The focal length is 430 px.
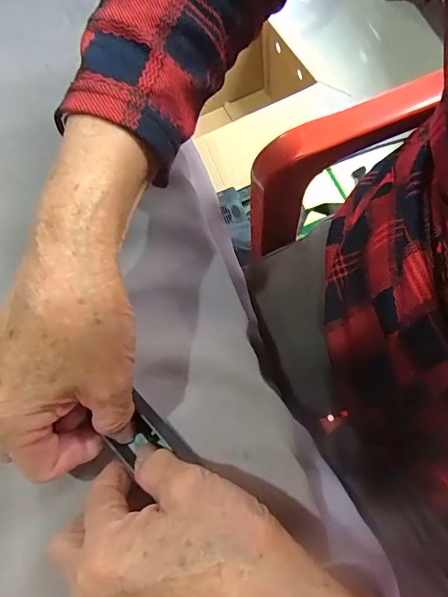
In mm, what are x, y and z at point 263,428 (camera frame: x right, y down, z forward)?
(24, 79, 260)

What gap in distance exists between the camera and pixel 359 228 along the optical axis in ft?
1.10

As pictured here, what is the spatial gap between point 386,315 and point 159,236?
6.46 inches

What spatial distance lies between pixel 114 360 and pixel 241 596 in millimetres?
107

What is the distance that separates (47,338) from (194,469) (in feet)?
0.29

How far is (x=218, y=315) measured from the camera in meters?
0.28

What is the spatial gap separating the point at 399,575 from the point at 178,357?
234 mm

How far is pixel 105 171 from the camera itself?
0.19 meters

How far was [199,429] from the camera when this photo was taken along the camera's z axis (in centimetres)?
25.9

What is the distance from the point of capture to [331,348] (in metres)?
0.34

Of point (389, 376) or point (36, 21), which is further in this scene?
point (36, 21)

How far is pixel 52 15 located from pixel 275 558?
0.47 meters

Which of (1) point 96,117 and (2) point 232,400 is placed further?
(2) point 232,400

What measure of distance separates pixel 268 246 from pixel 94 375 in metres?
0.30

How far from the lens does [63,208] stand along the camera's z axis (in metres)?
0.19

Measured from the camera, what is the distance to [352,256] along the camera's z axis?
0.33 meters

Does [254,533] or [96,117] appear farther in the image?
[96,117]

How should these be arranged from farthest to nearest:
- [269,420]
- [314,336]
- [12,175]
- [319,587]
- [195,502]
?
[314,336], [12,175], [269,420], [195,502], [319,587]

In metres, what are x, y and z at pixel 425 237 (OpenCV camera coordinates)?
(0.129, -0.039, 0.269)

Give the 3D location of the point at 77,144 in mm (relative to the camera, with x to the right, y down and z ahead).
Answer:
(-64, -68, 192)

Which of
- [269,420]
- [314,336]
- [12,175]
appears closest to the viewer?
[269,420]

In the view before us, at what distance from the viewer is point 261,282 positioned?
1.339 ft

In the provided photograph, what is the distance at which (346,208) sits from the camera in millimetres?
392
